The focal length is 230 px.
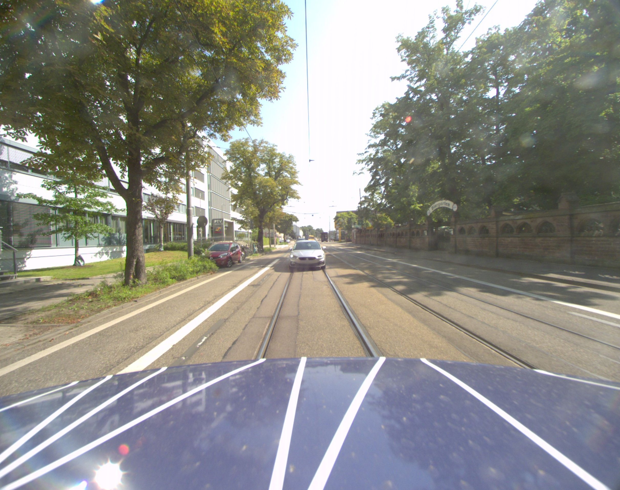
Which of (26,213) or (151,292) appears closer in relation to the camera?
(151,292)

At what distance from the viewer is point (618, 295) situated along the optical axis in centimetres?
604

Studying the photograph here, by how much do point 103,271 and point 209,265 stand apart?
645cm

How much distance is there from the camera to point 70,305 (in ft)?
20.0

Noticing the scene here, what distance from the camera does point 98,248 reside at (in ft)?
57.2

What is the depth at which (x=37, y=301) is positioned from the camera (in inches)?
265

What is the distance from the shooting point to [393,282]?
26.5 ft

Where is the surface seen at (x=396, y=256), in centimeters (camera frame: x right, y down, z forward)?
(715, 90, 1959)

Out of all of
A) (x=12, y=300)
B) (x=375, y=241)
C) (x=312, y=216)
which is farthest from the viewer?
(x=312, y=216)

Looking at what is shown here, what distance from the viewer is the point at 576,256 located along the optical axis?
30.2 feet

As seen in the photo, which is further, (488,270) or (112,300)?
(488,270)

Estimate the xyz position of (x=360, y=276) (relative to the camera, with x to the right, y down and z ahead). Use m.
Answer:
(2.02, 1.26, 9.53)

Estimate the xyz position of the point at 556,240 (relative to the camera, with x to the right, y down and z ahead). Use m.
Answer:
(10.14, -0.19, 9.87)

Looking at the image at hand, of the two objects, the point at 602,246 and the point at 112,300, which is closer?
the point at 112,300

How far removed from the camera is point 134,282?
735 cm

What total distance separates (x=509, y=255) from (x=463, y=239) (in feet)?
11.5

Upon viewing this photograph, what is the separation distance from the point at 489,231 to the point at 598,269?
5.39 meters

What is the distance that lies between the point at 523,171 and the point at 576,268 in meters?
7.06

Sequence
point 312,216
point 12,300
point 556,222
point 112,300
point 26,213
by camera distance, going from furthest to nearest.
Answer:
point 312,216 → point 26,213 → point 556,222 → point 12,300 → point 112,300

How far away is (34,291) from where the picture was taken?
26.6 ft

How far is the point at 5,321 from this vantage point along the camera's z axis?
511cm

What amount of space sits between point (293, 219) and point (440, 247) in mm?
48546

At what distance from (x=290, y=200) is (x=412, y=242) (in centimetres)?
1305
